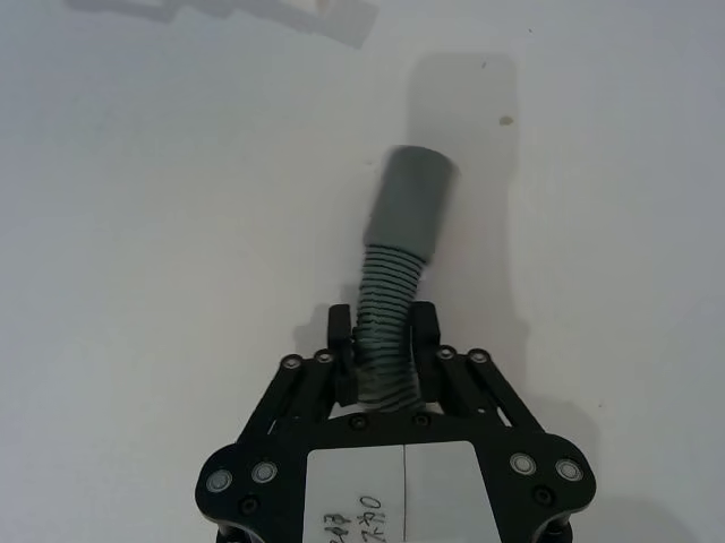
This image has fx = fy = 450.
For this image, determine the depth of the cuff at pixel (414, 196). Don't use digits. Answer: Seventeen centimetres.
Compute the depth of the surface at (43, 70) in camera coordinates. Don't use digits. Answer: Nineteen centimetres.
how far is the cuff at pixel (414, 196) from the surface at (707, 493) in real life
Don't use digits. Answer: Fourteen centimetres.
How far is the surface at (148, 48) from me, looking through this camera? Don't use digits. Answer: Nineteen centimetres.
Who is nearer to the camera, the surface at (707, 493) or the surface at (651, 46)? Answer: The surface at (707, 493).
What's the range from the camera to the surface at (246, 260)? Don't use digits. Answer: Seventeen centimetres.
